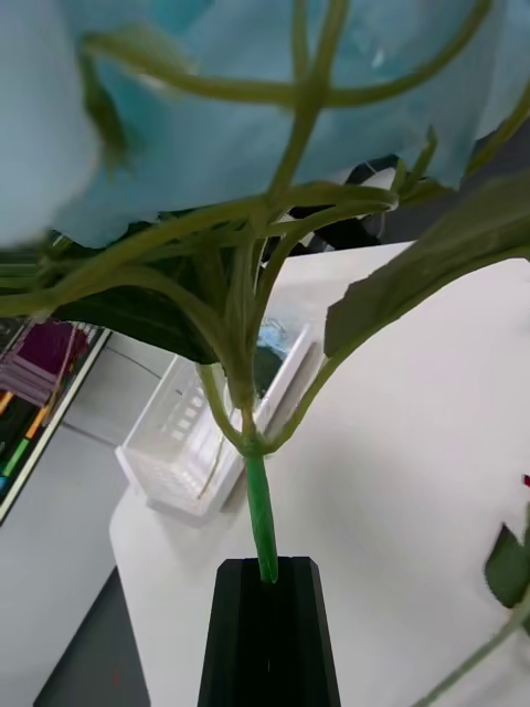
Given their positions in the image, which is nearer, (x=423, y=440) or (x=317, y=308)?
(x=423, y=440)

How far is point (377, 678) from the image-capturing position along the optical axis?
1.172 ft

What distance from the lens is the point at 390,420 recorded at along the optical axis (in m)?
0.491

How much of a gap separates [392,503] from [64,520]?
2.294 m

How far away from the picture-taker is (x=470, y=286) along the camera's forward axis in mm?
501

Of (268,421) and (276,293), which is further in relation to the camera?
(276,293)

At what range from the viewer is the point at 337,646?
0.399 meters

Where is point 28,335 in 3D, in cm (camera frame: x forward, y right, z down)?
(190.9, -102.3, -8.7)

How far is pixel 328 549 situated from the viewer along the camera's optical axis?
0.465 meters

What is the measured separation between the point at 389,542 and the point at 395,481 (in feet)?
0.201

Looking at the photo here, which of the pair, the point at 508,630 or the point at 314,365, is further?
the point at 314,365

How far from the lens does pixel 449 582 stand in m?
0.351

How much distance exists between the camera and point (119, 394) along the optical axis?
227.0 cm

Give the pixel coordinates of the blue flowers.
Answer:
(221, 122)

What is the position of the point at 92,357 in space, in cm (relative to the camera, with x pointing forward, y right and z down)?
(205.5, -79.3, 1.1)

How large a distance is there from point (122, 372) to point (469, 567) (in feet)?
6.910

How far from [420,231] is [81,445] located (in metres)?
1.946

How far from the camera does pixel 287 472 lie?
588 millimetres
